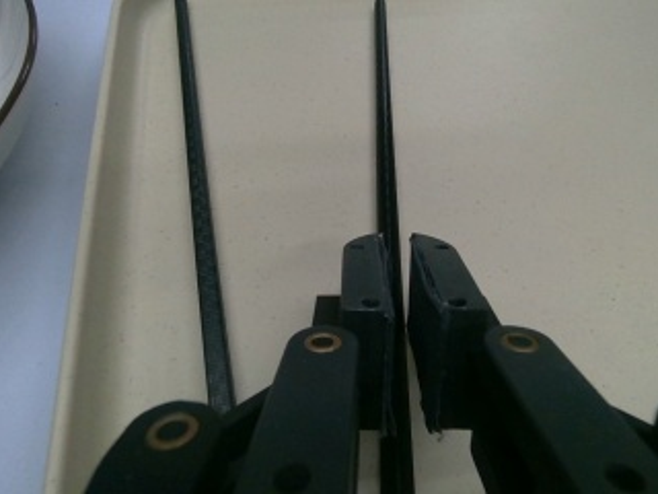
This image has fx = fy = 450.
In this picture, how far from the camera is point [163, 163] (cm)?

13.5 cm

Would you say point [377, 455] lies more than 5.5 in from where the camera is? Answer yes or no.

No

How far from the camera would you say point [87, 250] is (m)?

0.106 m

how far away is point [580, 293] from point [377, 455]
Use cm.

7.4 cm

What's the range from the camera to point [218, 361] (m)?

0.103 m

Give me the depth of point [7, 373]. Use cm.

10.4 cm

